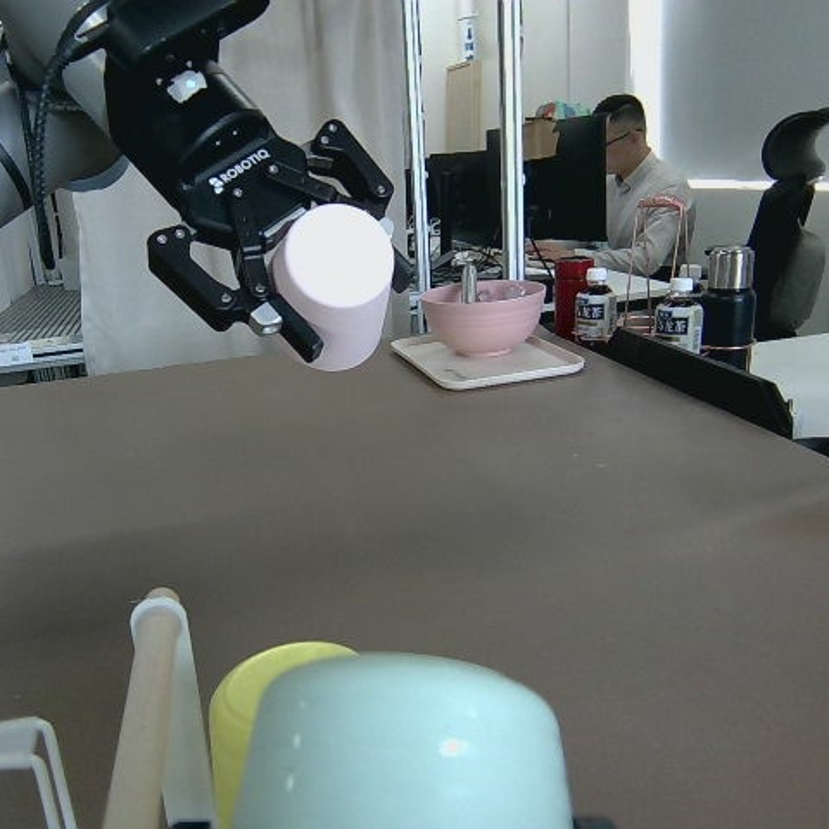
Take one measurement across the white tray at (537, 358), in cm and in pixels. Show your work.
True size ≈ 24.8 cm
Opposite edges: (411, 362), (582, 362)
Apparent size = 582 - 411 = 171 px
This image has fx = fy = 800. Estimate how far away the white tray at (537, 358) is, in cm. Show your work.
Depth = focal length * true size / apparent size = 800 * 24.8 / 171 = 116.0 cm
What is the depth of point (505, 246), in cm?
143.6
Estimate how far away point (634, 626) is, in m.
0.549
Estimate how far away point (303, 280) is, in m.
0.417
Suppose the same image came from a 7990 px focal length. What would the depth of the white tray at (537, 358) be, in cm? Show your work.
Depth = focal length * true size / apparent size = 7990 * 24.8 / 171 = 1158.8 cm
